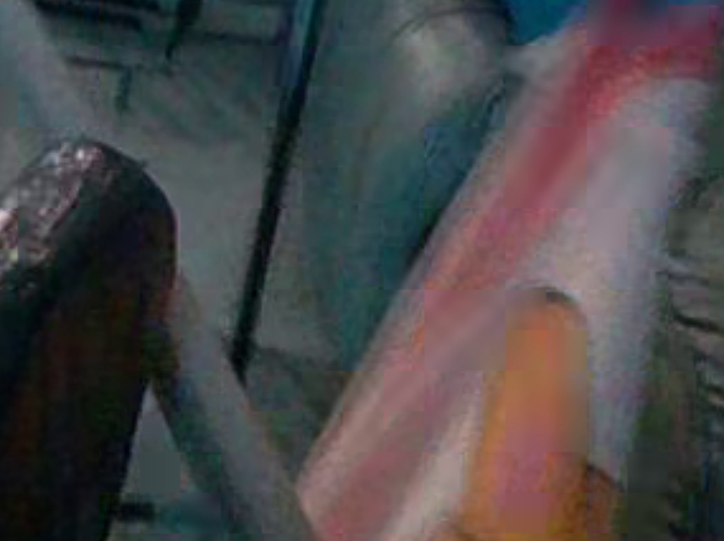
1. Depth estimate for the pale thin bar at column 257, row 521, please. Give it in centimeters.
10.3 centimeters
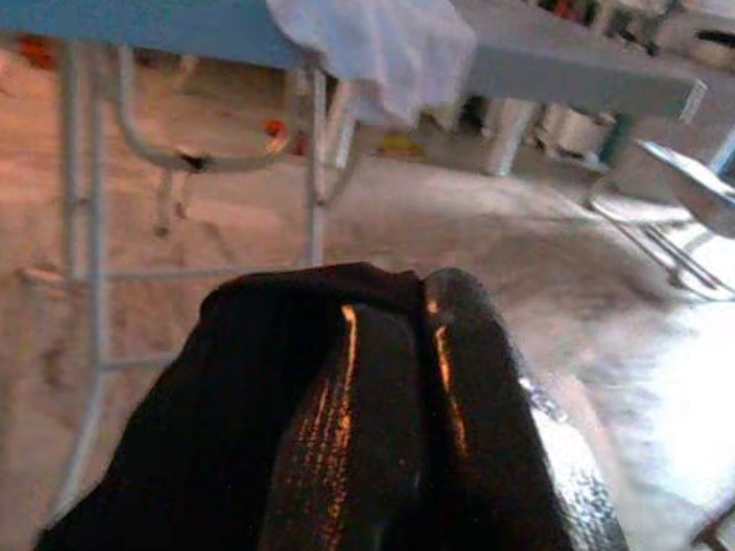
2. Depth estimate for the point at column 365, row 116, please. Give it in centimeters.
43.2 centimeters
